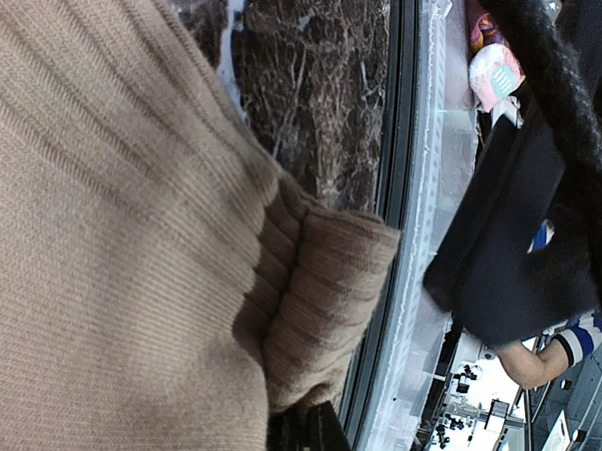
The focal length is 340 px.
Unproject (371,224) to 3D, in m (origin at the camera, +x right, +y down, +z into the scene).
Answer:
(0.016, 0.000, 0.075)

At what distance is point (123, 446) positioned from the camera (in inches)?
1.69

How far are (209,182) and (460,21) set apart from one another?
1.359 feet

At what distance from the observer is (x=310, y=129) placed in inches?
3.76

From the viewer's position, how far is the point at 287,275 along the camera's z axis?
0.082 m

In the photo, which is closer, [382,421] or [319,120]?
[319,120]

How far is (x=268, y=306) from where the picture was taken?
0.079 metres

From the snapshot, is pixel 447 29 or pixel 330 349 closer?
pixel 330 349

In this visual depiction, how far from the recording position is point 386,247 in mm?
74

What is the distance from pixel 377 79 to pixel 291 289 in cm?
10.1

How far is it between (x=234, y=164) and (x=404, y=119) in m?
0.131

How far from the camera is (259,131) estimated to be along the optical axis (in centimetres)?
7.7

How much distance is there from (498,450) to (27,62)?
2981 millimetres

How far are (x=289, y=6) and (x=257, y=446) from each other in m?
0.106

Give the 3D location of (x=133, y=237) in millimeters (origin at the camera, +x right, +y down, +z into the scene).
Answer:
(-25, 2, 48)

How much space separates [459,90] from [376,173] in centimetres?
26.2

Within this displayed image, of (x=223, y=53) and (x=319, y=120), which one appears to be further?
(x=319, y=120)

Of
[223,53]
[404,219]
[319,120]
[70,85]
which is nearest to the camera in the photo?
[70,85]

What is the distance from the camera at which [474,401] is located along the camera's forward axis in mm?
2300

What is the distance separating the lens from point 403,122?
0.553ft

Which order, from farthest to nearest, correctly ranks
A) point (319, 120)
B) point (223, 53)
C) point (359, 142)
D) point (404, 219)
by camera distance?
point (404, 219)
point (359, 142)
point (319, 120)
point (223, 53)

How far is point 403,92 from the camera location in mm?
164

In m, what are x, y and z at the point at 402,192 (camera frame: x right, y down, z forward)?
(0.056, -0.019, 0.184)
